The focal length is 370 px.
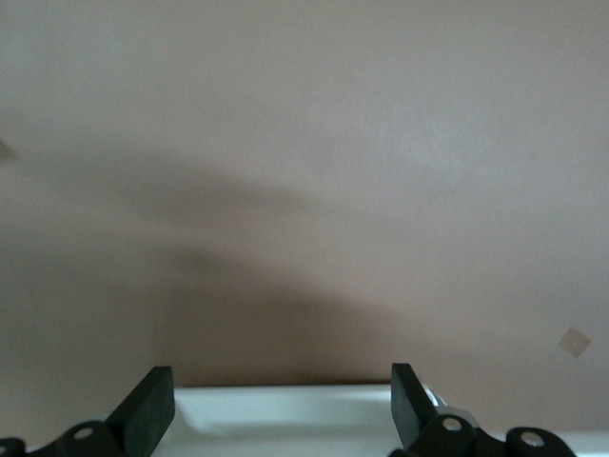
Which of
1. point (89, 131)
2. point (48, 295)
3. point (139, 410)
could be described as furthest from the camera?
point (48, 295)

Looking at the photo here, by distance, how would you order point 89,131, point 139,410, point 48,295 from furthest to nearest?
1. point 48,295
2. point 89,131
3. point 139,410

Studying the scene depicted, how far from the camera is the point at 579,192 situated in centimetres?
34.1

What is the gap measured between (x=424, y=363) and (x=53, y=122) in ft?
1.310

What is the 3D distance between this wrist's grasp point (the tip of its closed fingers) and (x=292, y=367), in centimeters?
20.7

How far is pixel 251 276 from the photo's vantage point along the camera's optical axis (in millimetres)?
338

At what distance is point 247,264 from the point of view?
33.6cm

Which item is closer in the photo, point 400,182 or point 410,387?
point 410,387

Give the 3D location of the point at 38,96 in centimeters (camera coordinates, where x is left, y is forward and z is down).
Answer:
(21.9, 29.7, -11.0)

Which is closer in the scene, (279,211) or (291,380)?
(279,211)

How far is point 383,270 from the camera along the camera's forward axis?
344 mm

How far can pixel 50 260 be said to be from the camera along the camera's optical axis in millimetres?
324

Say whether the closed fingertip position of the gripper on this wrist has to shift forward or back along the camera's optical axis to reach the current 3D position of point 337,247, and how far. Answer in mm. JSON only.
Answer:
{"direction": "forward", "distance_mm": 173}

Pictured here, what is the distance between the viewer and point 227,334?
348mm

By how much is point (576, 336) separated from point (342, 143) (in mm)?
306

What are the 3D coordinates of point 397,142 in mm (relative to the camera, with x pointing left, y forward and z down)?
(-79, 322, -79)

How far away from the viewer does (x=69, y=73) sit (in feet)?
0.968

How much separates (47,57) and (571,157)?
456 mm

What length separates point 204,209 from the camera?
32.4cm

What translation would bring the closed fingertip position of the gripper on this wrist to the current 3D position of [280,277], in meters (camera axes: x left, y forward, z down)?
(0.015, 0.176, -0.021)

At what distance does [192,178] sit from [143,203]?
4.9 cm

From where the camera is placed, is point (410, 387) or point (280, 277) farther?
point (280, 277)

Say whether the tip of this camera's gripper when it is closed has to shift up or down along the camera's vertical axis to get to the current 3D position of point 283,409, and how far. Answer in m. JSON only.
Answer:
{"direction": "down", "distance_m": 0.105}

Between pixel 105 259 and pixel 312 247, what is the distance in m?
0.186

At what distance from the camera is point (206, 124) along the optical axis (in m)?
0.309

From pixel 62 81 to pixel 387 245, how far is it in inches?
12.07

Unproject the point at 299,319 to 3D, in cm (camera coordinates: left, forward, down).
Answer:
(0.8, 34.9, 8.2)
